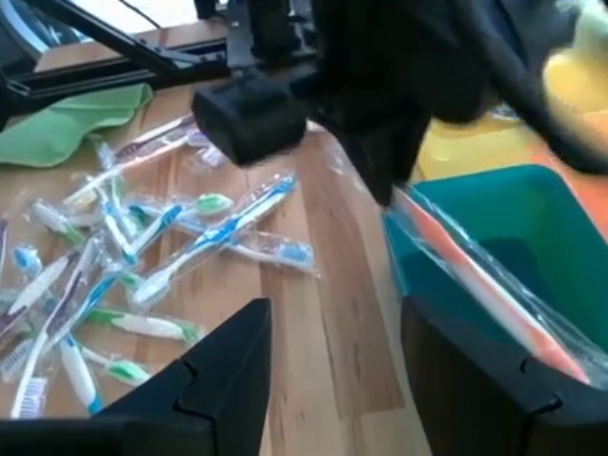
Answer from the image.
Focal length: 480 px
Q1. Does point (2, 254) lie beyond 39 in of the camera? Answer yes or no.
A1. No.

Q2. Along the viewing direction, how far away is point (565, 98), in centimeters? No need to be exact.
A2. It's roughly 49 cm from the lens.

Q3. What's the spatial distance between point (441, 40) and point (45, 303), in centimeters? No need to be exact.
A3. Close to 35 cm.

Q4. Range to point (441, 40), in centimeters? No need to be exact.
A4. Its depth is about 17 cm.

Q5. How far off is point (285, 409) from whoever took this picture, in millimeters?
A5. I'd estimate 308 mm.

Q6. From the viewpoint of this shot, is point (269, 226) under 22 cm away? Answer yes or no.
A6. No.

